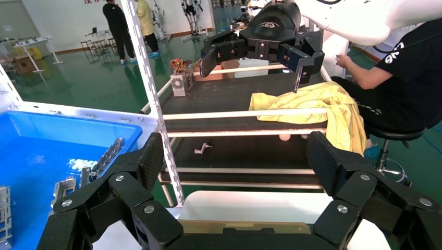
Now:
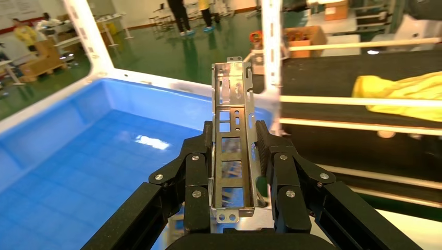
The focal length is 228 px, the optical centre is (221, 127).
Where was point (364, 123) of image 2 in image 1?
[254, 130]
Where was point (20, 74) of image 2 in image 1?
out of view
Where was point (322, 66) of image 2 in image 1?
[231, 86]
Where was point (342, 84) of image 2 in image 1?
[244, 100]
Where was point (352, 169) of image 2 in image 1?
[258, 168]
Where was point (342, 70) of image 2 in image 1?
[245, 88]
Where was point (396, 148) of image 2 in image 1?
[292, 147]
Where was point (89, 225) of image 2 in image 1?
out of view
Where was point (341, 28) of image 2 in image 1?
hidden
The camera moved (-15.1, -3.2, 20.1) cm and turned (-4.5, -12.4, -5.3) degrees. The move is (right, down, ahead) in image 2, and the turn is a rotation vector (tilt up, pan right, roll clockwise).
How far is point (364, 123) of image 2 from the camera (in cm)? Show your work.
Same point in image 1: (254, 130)
Lens distortion: small
Without the rotation = (254, 130) rotated by (4.5, 12.4, 5.3) degrees = (307, 117)
Disparity in x = 307 - 364 = -57 px
Pixels from centre = 307 - 221 = 86 px
Depth = (focal length * move right - pixels from centre * move ahead) / disparity = (228 * (-15.1) - 86 * 20.1) / (-57) = (-3442.8 - 1728.6) / (-57) = -5171.4 / (-57) = 90.7 cm
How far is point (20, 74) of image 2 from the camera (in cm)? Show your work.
Same point in image 1: out of view, so can't triangulate
Depth by eye: about 389.8 cm
